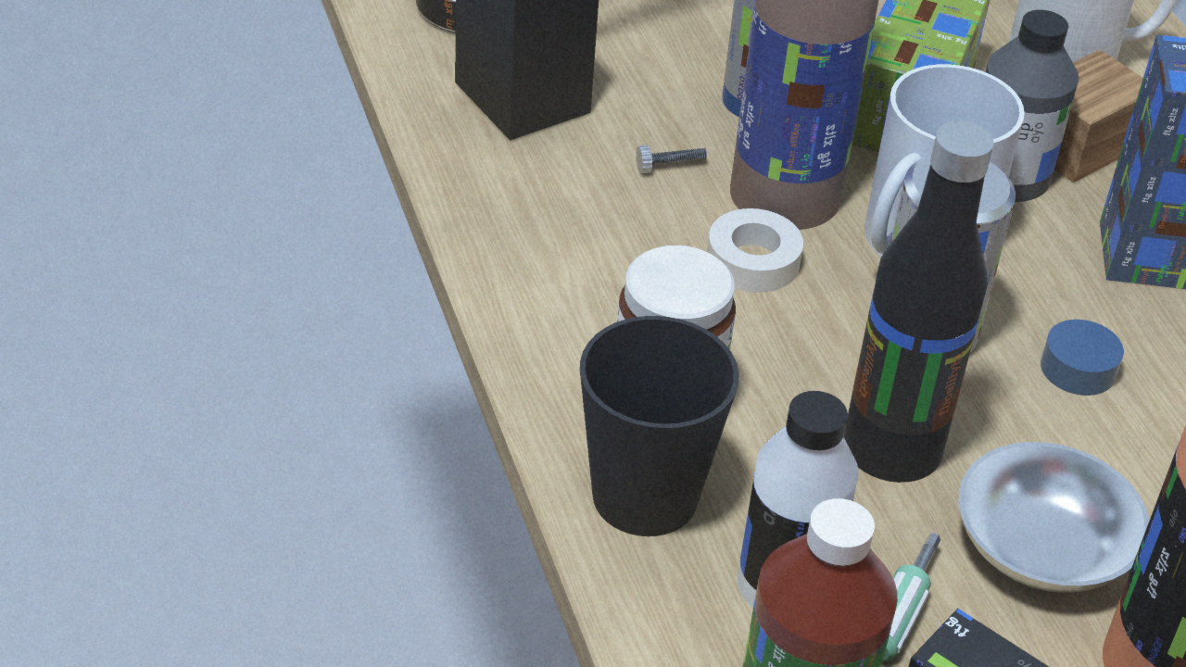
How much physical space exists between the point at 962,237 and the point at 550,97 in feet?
1.324

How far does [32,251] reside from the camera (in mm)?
2578

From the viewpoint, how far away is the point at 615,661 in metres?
1.070

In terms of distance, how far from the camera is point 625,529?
1.134 metres

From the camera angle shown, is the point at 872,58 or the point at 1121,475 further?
the point at 872,58

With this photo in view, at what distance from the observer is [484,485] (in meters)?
2.331

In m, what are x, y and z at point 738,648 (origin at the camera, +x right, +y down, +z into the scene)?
(0.079, 0.170, 1.081)

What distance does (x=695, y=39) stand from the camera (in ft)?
4.893

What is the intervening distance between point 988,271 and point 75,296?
158.7cm

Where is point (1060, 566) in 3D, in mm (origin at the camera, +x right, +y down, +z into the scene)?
(263, 131, 1132)

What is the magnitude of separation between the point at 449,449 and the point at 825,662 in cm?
144.0

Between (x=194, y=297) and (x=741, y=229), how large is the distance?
136.0cm

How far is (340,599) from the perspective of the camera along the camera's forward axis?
219.7 centimetres

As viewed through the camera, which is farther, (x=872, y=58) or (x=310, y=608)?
(x=310, y=608)

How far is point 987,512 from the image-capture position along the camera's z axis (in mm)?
1153

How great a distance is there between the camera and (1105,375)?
1.231m

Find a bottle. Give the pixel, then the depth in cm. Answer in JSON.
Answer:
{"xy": [1040, 96], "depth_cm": 131.4}

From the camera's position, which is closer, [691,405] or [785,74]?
[691,405]
